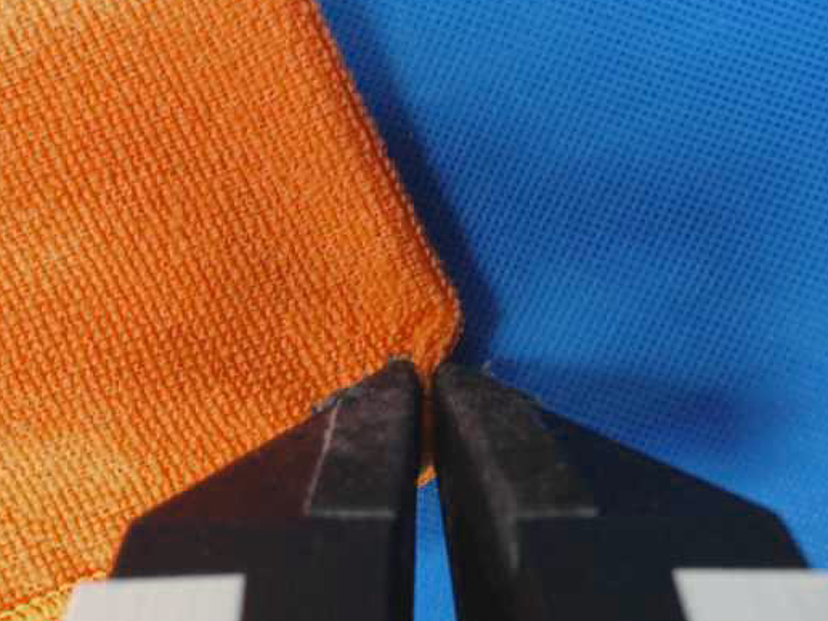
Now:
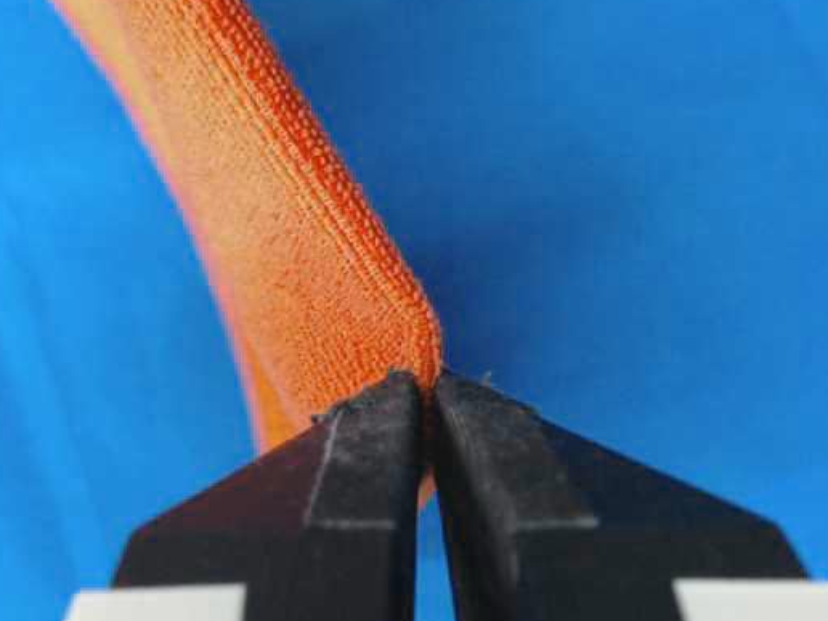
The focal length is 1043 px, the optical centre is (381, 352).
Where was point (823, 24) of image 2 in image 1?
out of view
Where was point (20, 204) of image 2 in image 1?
out of view
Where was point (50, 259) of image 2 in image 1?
out of view
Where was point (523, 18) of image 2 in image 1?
out of view
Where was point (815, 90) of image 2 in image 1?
out of view
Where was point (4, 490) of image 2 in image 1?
out of view
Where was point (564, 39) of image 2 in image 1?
out of view
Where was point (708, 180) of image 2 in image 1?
out of view
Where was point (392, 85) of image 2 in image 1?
out of view
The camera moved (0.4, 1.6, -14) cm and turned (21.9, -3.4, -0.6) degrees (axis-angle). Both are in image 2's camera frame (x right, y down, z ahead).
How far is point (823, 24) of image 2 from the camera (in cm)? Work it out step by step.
Same point in image 1: out of view, so can't triangulate
Depth by eye ≈ 33.0 cm
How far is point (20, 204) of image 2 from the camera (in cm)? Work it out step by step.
Same point in image 1: out of view, so can't triangulate
Depth by eye ≈ 33.1 cm
